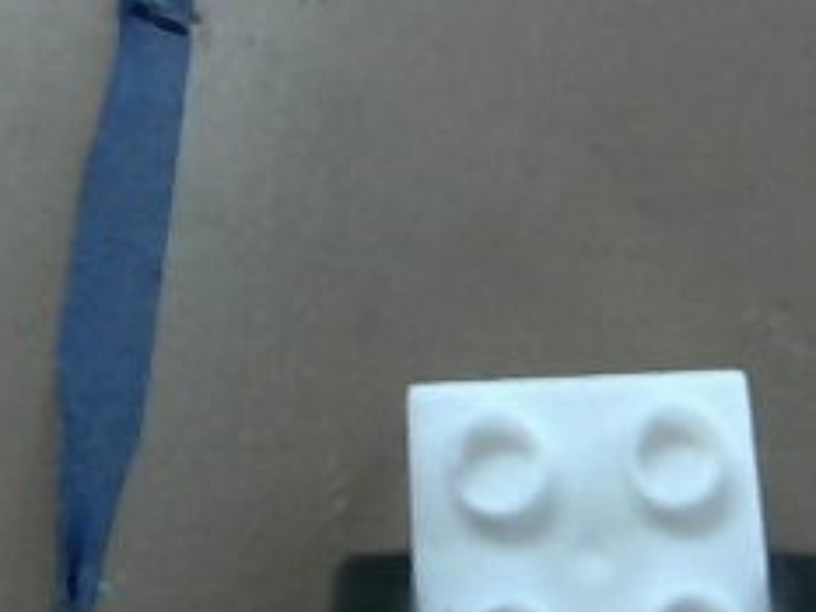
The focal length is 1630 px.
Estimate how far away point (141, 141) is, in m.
0.180
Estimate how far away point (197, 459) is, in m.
0.167
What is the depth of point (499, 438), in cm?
14.8
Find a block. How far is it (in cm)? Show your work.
Pixel: (583, 508)
Edge pixels: (413, 571), (766, 550)
Apparent span = sqrt((766 - 413)**2 + (571 - 550)**2) = 354 px
Real span ~ 3.1 cm
Distance from the camera = focal length * real span / apparent span = 1630 * 3.1 / 354 = 14.3 cm
